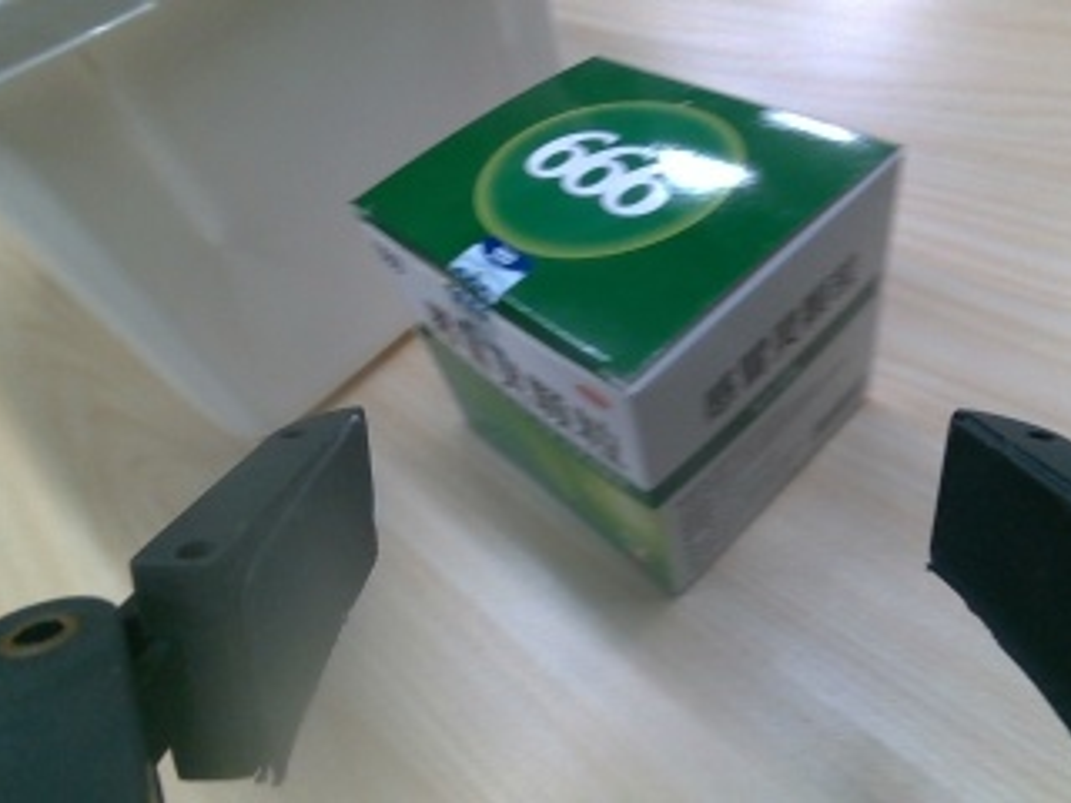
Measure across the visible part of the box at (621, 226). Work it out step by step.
Real span ≈ 11.3 cm
Opposite edges: (495, 108), (836, 429)
Span in pixels = √((836 - 495)² + (429 - 108)²) = 468 px
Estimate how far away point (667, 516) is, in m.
0.144
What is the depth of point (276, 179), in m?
0.183
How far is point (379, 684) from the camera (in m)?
0.167
